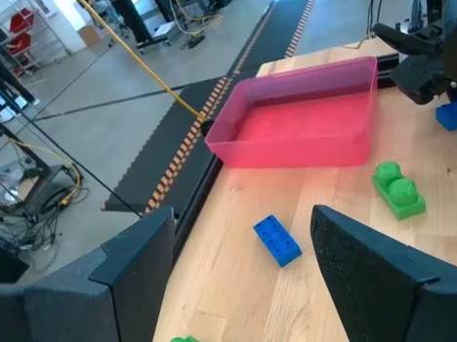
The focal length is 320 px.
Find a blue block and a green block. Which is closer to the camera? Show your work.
Blue block: at (276, 239), depth ~ 39.4 cm
Green block: at (396, 189), depth ~ 34.8 cm
Comparison: 34.8 < 39.4
Closer: green block
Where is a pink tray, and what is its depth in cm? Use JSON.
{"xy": [294, 122], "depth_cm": 56.1}
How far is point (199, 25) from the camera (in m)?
4.302
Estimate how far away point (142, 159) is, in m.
2.471
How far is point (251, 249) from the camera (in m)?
0.423
